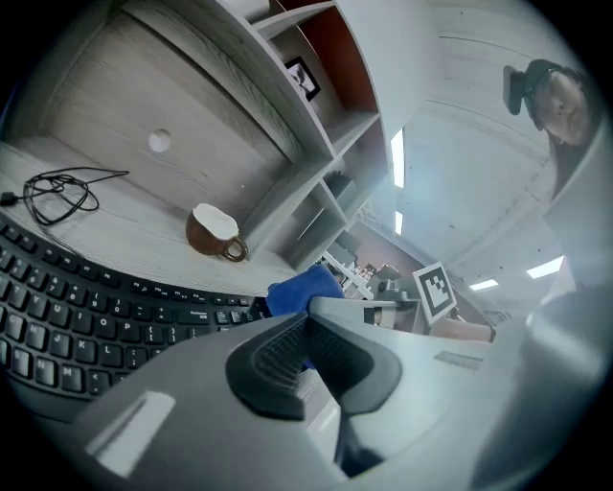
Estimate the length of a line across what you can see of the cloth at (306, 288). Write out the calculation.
Physical size ≈ 9.7 cm
Opposite edges: (266, 303), (334, 279)
Apparent size = √((334 − 266)² + (303 − 279)²) = 72 px
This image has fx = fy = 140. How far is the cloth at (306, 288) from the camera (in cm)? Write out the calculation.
Distance from the camera = focal length × physical size / apparent size = 140 × 9.7 / 72 = 18.9 cm
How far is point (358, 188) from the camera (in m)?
0.553
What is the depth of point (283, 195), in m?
0.368
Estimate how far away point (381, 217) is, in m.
4.631
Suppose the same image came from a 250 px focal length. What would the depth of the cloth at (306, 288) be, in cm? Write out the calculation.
Distance from the camera = focal length × physical size / apparent size = 250 × 9.7 / 72 = 33.7 cm
